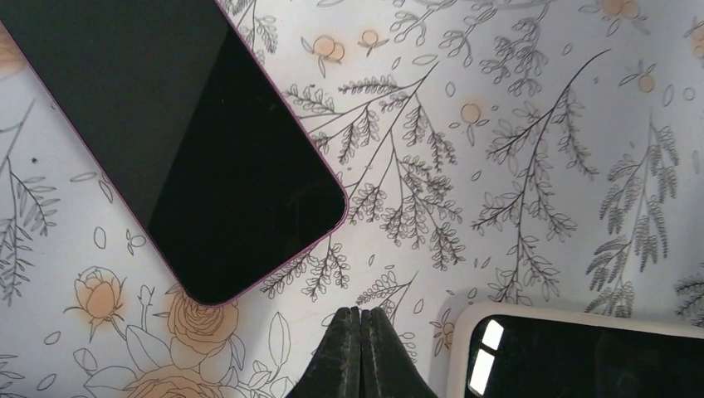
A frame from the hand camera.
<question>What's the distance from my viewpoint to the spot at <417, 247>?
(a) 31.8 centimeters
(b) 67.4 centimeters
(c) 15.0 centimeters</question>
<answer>(c)</answer>
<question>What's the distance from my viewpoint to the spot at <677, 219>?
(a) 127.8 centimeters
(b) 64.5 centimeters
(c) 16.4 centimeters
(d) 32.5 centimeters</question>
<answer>(c)</answer>
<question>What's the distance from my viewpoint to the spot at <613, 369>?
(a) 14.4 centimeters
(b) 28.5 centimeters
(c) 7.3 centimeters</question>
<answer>(a)</answer>
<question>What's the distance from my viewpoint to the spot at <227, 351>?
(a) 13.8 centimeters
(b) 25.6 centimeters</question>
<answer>(a)</answer>
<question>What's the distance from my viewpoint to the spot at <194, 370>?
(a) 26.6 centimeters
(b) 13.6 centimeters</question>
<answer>(b)</answer>
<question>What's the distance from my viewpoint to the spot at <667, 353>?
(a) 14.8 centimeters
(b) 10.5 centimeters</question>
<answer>(a)</answer>
